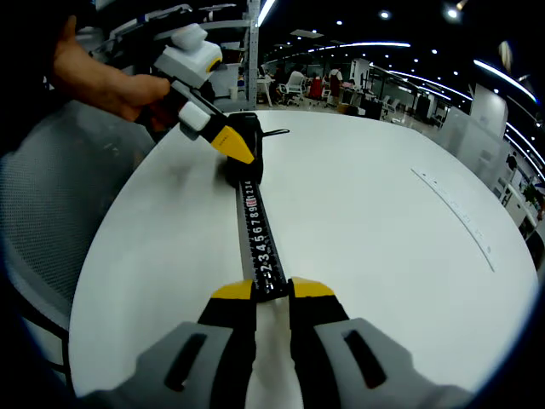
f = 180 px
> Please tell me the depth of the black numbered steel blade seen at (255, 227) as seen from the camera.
16.2 cm.
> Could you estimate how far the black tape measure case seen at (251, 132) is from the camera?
20.8 cm.
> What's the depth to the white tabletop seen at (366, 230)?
18.1 cm.
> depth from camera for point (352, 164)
30.1 cm.
